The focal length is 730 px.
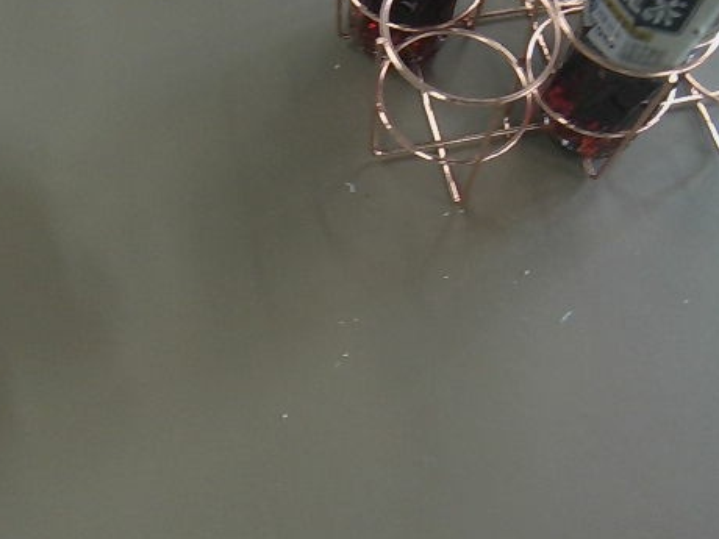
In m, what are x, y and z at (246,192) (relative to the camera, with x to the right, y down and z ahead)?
(-0.069, -0.046, 0.446)

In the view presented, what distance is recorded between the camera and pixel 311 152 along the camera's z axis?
0.457 metres

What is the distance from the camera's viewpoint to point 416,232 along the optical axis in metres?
0.441

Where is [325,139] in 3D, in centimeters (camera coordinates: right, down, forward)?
(-2.1, -8.1, 46.0)

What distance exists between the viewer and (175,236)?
435 millimetres

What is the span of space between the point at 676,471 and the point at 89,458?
1.057ft

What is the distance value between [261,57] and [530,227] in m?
0.204

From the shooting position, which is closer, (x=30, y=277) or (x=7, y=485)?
(x=7, y=485)

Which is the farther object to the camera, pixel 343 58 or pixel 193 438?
pixel 343 58

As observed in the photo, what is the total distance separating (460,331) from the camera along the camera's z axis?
42.1 centimetres

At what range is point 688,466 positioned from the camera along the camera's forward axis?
1.304 feet

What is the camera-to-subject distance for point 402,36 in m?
0.433

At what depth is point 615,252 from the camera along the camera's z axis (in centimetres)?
44.1

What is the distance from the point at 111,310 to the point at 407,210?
0.600 feet

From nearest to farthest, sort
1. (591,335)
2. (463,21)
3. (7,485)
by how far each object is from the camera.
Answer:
(7,485) → (591,335) → (463,21)

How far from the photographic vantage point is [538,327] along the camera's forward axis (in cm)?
42.3

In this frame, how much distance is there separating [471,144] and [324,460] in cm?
21.5

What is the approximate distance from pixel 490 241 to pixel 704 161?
153mm

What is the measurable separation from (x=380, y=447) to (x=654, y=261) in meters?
0.202

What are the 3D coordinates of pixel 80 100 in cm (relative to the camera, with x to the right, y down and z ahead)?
(-17.3, -10.5, 46.3)

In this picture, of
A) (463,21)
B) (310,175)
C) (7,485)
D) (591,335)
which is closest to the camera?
(7,485)

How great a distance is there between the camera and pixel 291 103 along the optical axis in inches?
18.40

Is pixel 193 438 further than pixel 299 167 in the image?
No
